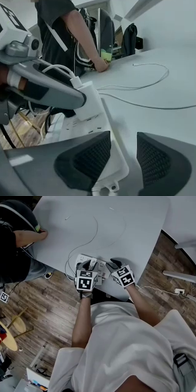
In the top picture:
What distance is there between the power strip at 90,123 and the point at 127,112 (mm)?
About 79 mm
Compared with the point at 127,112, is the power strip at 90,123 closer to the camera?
Yes
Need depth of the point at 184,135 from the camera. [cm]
About 8.8 cm
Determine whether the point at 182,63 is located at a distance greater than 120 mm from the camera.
Yes
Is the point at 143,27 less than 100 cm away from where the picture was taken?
No
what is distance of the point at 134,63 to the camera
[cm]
About 48.7 cm
